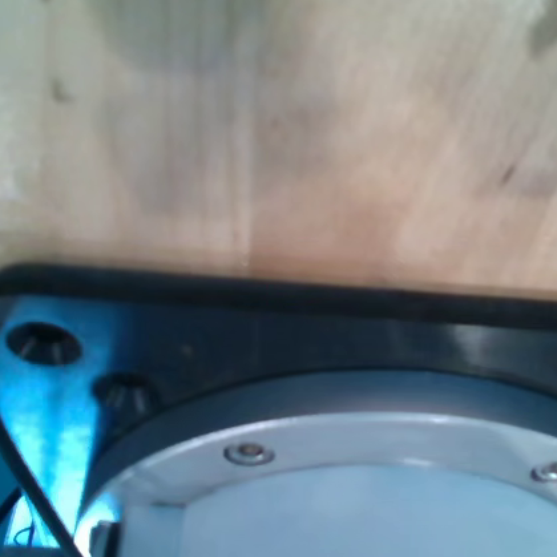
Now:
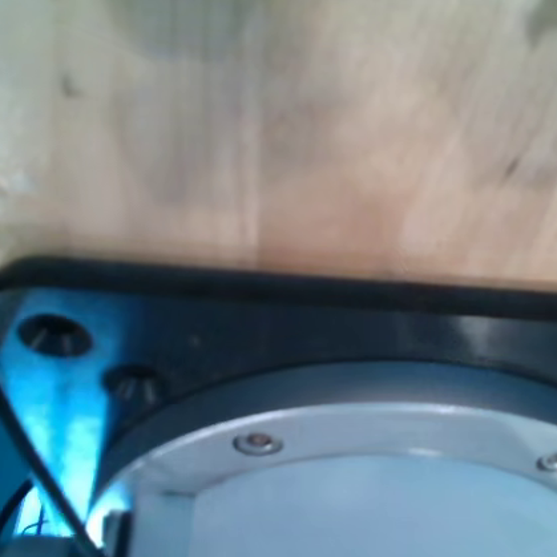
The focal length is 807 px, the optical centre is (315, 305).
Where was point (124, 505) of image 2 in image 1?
[113, 516]
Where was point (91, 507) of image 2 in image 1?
[79, 518]
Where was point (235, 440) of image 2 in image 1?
[226, 450]
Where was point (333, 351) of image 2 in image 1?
[326, 359]
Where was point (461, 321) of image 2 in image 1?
[456, 329]
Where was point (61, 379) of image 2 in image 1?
[51, 388]
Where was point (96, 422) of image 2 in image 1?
[86, 431]
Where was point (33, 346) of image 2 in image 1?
[22, 354]
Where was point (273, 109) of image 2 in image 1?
[266, 115]
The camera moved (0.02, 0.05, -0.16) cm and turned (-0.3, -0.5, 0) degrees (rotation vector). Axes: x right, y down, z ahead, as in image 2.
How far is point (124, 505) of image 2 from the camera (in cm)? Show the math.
In image 1: (113, 516)
Lens distortion: small
With the camera's turn undone = (113, 516) rotated by (0.3, 0.5, 0) degrees = (121, 511)
Disparity in y = 511 - 505 = 6 px, too small to triangulate
Depth by eye ≈ 15.1 cm
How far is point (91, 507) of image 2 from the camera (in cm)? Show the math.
In image 1: (79, 518)
Lens distortion: small
With the camera's turn undone = (79, 518) rotated by (0.3, 0.5, 0) degrees = (87, 513)
Disparity in y = 513 - 507 = 6 px, too small to triangulate
Depth by eye ≈ 15.9 cm
